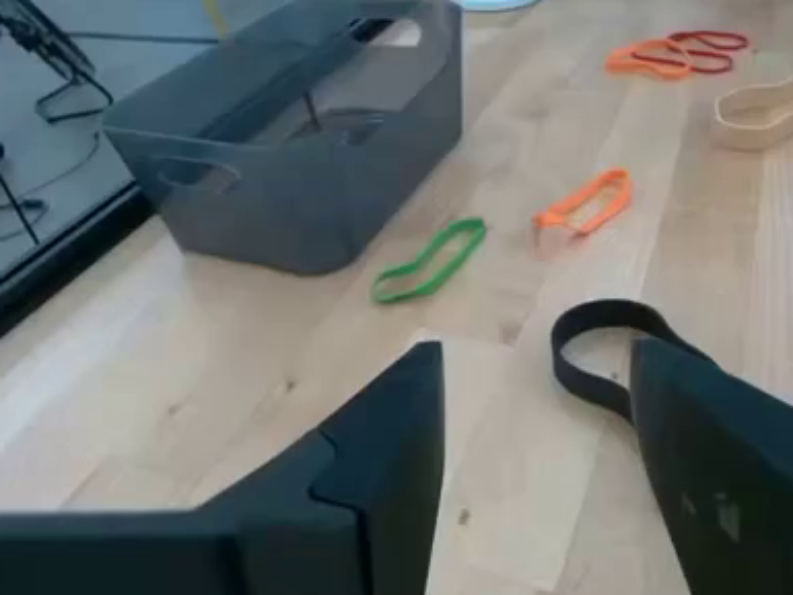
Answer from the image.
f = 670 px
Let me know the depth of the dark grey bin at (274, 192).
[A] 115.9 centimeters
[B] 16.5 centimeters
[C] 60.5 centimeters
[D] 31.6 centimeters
D
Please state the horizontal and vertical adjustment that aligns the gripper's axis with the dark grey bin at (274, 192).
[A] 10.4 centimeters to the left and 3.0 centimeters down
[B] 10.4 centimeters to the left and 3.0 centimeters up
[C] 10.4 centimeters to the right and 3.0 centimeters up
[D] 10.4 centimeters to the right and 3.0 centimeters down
A
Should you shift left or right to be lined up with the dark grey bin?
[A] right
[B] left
B
